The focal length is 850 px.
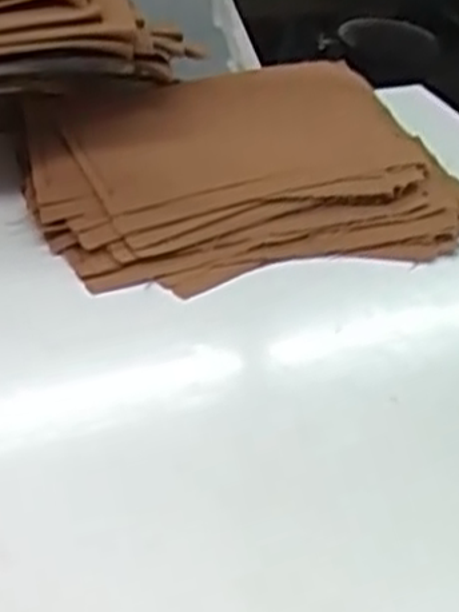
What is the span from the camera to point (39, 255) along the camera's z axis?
465 mm

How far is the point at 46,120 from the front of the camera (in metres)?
0.535

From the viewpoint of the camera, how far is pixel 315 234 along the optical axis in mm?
495

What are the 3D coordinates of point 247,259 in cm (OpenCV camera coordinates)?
(0.9, -2.5, 47.9)

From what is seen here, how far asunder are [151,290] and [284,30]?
0.550 metres

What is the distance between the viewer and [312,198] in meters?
0.506

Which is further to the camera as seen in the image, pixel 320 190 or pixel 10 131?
pixel 10 131

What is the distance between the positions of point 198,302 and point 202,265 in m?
0.025

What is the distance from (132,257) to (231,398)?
10.0 cm

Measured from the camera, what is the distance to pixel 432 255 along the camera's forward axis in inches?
19.73

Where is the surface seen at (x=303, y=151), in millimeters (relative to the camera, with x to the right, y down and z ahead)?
(44, -91, 532)

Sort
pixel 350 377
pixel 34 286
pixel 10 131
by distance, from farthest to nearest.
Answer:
pixel 10 131, pixel 350 377, pixel 34 286

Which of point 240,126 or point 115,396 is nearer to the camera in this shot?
point 115,396

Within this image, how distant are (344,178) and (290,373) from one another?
0.120m

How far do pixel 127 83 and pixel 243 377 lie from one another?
8.22 inches

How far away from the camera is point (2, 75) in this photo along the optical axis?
0.524 m

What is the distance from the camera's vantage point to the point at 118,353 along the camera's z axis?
1.520 ft

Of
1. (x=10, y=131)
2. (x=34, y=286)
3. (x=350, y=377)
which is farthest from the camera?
(x=10, y=131)

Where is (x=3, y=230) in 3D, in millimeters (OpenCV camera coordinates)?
(-125, -41, 474)

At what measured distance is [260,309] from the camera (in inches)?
18.70

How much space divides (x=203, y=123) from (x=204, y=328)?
140mm

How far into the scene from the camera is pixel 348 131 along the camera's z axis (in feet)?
1.804

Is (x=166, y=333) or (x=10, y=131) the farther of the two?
(x=10, y=131)
